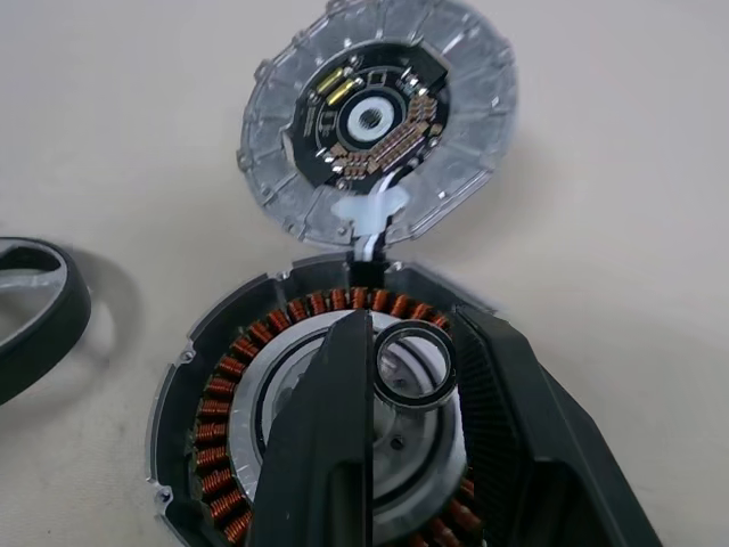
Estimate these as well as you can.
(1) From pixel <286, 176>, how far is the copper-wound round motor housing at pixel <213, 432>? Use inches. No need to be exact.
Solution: 3
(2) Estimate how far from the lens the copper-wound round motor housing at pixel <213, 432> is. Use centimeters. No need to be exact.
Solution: 11
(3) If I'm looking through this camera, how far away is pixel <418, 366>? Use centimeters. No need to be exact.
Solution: 12
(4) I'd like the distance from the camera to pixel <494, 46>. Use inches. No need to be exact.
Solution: 5
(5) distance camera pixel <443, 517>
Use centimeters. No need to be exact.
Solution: 10
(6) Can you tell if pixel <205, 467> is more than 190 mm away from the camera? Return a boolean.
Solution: false
